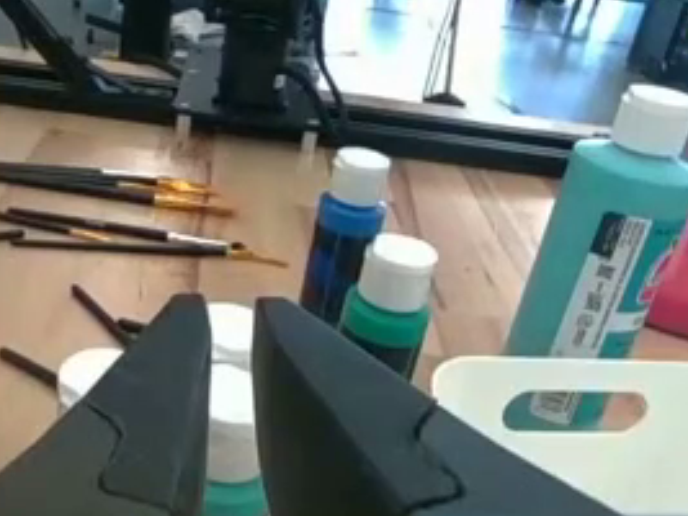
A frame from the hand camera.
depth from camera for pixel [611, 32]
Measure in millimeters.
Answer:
5262 mm
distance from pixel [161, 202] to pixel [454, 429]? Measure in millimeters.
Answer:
507 mm
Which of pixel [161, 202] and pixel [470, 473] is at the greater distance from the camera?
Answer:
pixel [161, 202]
